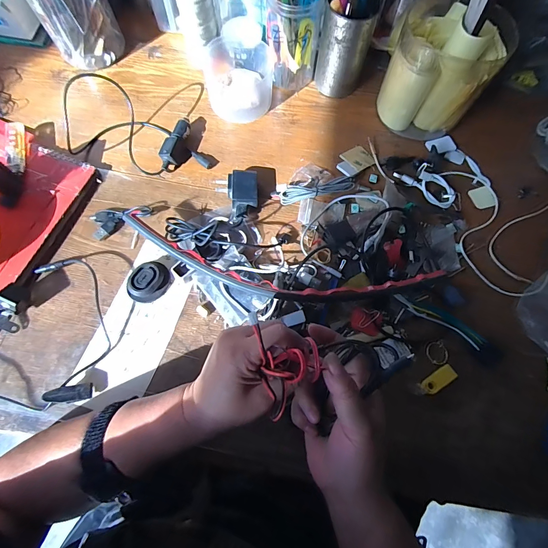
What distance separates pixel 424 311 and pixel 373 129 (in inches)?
10.84

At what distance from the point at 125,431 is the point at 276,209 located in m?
0.297

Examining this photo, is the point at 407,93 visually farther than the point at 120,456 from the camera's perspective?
Yes

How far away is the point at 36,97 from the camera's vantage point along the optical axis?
1.597 feet

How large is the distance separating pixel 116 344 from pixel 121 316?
0.032 m

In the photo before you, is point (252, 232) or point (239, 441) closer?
point (239, 441)

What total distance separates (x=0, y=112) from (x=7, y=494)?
1.606 feet

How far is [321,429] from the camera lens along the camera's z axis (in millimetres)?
265

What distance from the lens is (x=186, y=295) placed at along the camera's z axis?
0.384 m

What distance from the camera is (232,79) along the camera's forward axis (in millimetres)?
455

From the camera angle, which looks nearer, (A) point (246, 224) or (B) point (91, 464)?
(B) point (91, 464)

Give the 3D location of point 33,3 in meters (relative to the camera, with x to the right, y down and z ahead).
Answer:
(-0.315, -0.354, 0.421)

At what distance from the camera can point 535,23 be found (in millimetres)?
446

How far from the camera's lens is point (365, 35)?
0.411 m

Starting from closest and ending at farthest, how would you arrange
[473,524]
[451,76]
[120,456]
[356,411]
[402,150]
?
[356,411] < [120,456] < [451,76] < [402,150] < [473,524]

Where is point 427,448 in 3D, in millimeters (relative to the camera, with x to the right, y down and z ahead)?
(155, 176, 324)

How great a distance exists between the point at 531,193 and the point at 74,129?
0.643 m

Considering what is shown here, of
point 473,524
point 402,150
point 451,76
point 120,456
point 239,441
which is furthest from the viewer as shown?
point 473,524

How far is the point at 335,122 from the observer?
1.550ft

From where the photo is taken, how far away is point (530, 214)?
42.0 centimetres

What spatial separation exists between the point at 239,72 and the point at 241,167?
0.459 ft

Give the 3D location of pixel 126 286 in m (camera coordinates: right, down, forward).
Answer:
(-0.176, 0.014, 0.383)

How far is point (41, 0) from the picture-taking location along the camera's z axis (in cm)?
41.4
